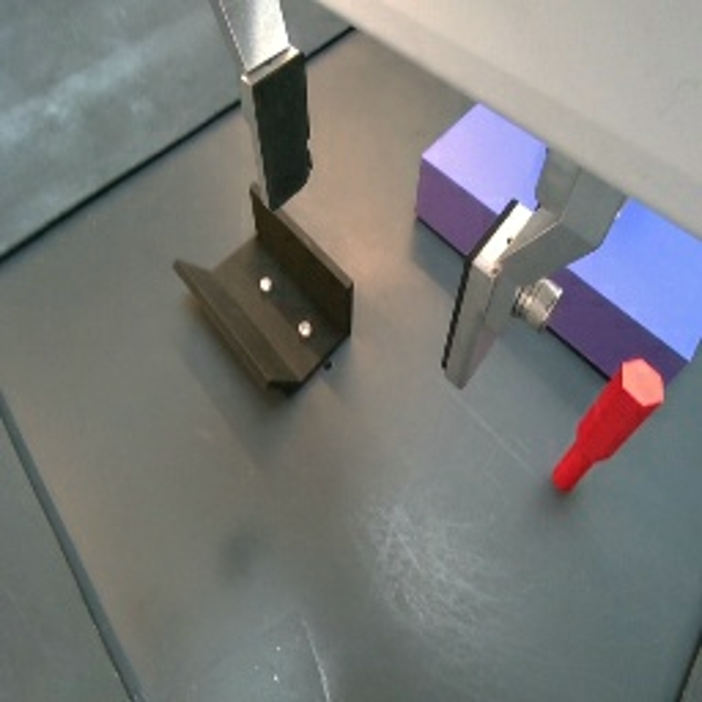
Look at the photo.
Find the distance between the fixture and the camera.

approximately 365 mm

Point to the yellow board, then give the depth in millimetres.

yellow board not visible

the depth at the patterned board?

no patterned board in this image

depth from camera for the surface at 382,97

approximately 503 mm

